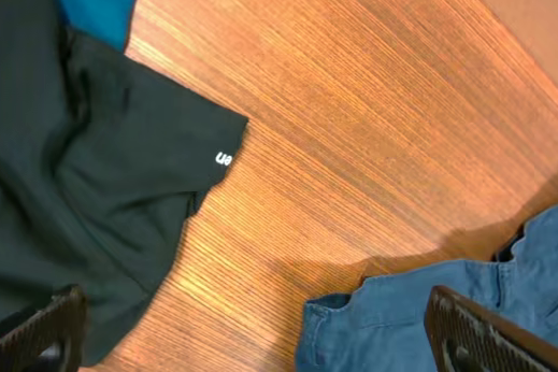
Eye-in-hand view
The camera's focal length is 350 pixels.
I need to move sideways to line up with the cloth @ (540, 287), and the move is 279 millimeters to the right.
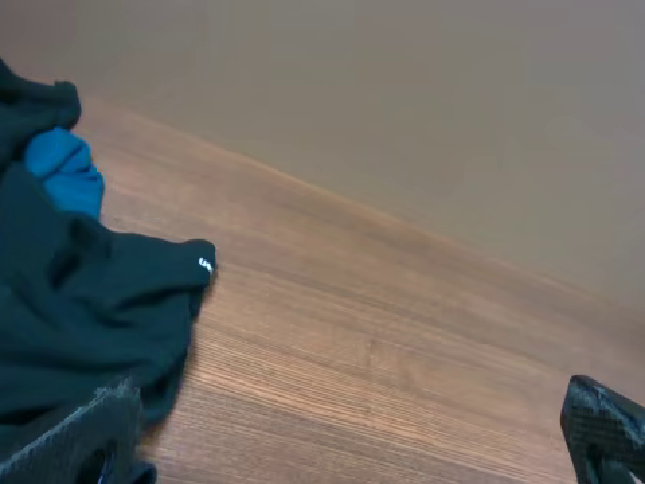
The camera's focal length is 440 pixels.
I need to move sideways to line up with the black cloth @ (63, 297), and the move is 182 millimeters to the left.
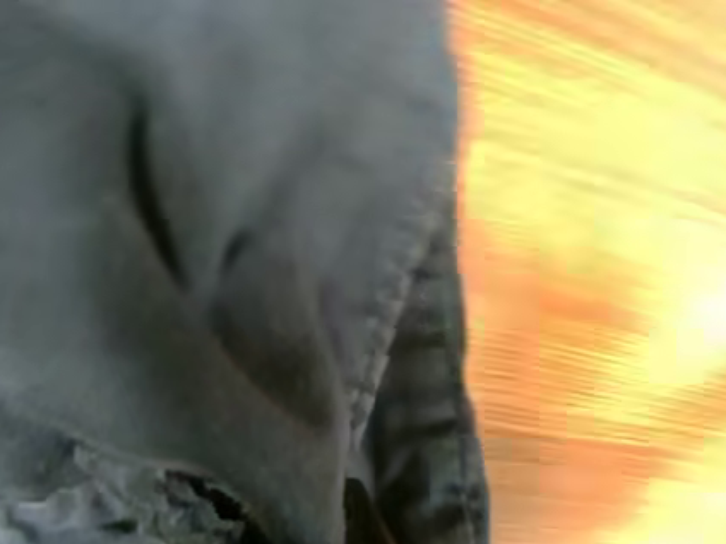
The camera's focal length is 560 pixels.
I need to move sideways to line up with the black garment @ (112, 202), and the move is 65 millimeters to the left.
